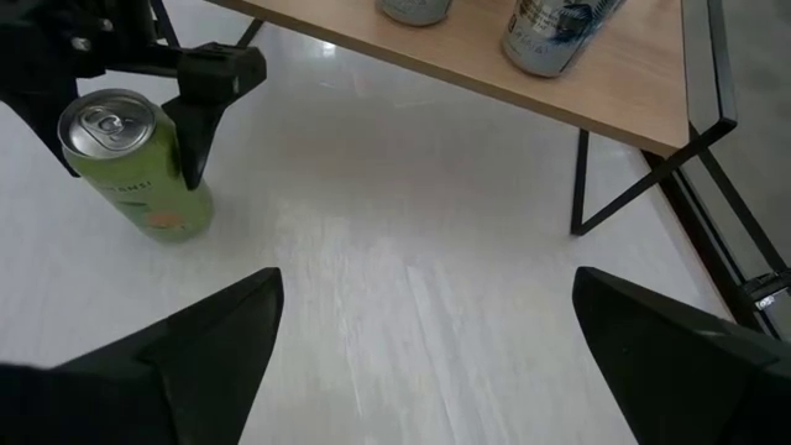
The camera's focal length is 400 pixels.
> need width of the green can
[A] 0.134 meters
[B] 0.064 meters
[B] 0.064 meters
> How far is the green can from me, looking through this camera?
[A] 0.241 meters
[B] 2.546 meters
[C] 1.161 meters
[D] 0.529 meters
[A] 0.241 meters
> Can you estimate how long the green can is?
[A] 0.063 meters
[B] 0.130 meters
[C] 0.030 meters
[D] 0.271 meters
[B] 0.130 meters
